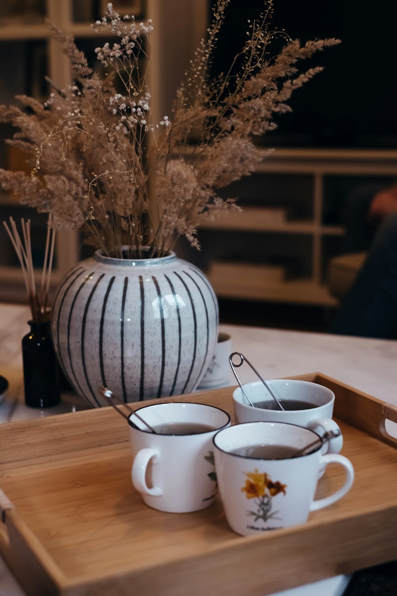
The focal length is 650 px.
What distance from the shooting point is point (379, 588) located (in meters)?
0.89

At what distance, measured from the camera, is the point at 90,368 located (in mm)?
811

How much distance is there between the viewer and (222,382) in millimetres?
1014

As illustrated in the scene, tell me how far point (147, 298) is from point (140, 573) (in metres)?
0.39

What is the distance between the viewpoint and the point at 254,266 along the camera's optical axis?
345 centimetres

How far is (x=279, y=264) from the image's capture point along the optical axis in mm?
3438

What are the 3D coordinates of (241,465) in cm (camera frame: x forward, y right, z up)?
(52, 3, -13)

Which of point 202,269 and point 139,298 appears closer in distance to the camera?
point 139,298

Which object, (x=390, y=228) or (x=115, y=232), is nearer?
(x=115, y=232)

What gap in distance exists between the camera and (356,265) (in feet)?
8.97

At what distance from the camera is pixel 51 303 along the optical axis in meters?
1.28

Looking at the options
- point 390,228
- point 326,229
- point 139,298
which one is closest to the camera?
point 139,298

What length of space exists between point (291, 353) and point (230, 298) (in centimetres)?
261

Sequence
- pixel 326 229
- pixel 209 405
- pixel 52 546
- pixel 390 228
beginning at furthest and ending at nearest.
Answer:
pixel 326 229
pixel 390 228
pixel 209 405
pixel 52 546

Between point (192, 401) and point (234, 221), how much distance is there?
2.63 meters

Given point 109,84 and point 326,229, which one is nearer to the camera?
point 109,84

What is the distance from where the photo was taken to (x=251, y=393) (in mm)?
707

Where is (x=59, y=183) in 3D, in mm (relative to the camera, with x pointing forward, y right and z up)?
(723, -153, 126)

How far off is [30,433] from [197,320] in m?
0.24

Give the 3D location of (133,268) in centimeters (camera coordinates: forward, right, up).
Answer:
(82, -8, 4)

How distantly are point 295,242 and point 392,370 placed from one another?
105 inches

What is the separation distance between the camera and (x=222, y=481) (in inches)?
21.5

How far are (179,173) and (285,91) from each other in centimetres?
16
